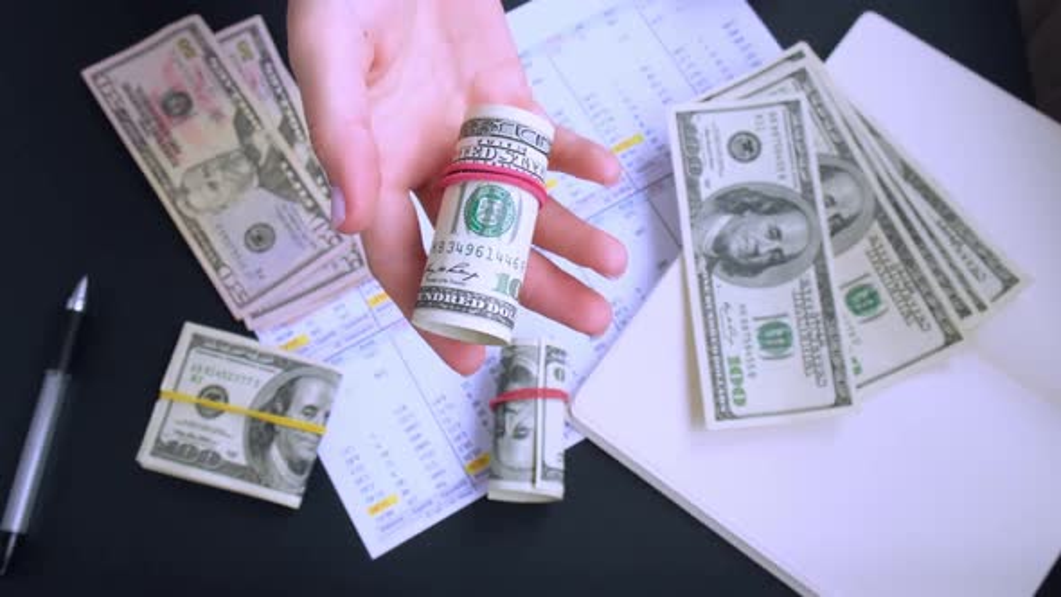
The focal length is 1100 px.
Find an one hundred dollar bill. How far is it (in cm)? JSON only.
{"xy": [864, 234], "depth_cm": 46.1}
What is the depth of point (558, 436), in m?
0.43
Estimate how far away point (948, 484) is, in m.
0.43
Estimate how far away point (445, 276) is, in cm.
35.8
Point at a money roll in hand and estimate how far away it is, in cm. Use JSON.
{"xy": [484, 227], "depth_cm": 35.9}
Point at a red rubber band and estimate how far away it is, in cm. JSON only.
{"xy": [493, 177], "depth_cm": 36.2}
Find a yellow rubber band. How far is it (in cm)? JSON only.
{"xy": [245, 412], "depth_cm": 43.4}
